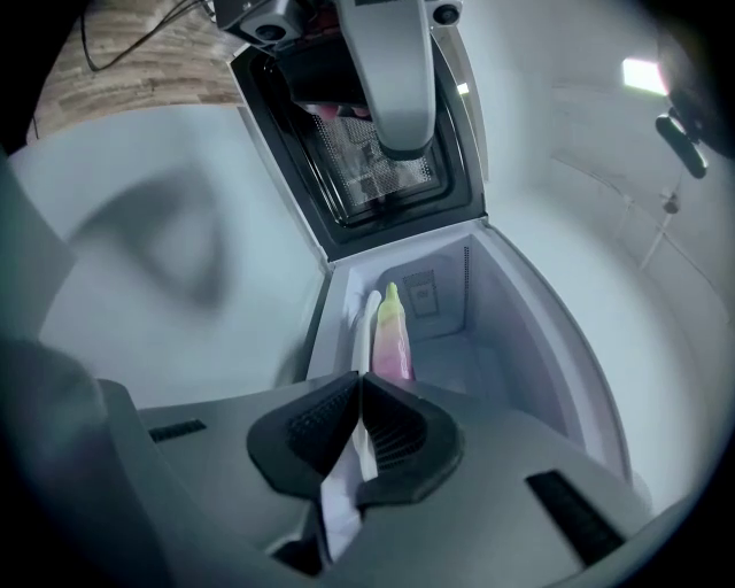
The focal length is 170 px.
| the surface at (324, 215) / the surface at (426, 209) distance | 0.137 meters |
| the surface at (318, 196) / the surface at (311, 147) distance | 0.065 meters |
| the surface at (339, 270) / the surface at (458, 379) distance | 0.326 meters |
